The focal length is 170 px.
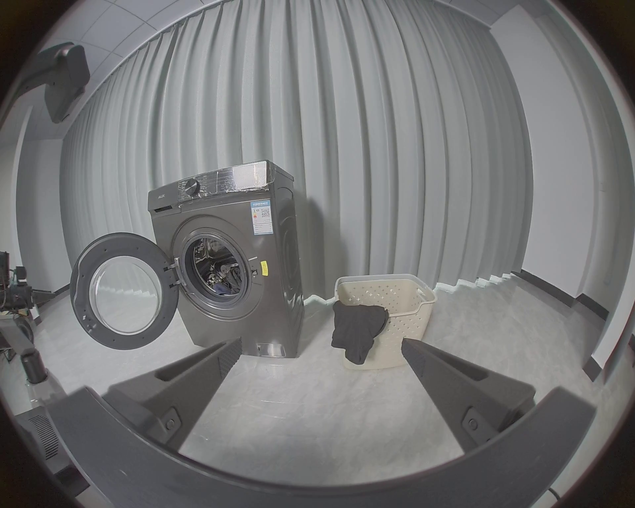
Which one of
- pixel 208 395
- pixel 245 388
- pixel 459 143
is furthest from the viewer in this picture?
pixel 459 143

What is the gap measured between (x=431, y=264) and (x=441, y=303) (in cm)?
29.4

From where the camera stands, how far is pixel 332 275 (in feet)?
3.884

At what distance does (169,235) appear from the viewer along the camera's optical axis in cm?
58.0

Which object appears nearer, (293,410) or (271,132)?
(293,410)

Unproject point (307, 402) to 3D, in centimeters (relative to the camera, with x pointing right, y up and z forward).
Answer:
(-4.0, -57.0, 53.0)

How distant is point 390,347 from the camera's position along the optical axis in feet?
1.976

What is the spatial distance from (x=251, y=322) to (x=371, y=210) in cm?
94.1

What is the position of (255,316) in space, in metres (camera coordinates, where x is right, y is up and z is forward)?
(-0.257, -0.258, 0.659)

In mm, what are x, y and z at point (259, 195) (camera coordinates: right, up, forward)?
(-187, 185, 516)

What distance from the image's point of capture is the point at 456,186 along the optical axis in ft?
3.170

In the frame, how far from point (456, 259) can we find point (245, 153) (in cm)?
171.6

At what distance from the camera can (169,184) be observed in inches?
20.36

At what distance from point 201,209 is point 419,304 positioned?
3.155ft

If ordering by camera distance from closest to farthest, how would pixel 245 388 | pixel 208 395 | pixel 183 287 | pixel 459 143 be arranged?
pixel 208 395, pixel 245 388, pixel 183 287, pixel 459 143

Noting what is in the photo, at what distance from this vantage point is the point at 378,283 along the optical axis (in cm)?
78.2

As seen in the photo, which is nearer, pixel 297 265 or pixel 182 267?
pixel 182 267

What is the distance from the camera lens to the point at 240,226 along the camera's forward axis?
55.1 cm

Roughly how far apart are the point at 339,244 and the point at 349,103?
3.019ft

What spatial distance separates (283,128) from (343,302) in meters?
1.035

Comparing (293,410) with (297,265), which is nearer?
(293,410)

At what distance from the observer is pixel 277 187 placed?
1.870ft

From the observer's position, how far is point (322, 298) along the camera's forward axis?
1234 millimetres
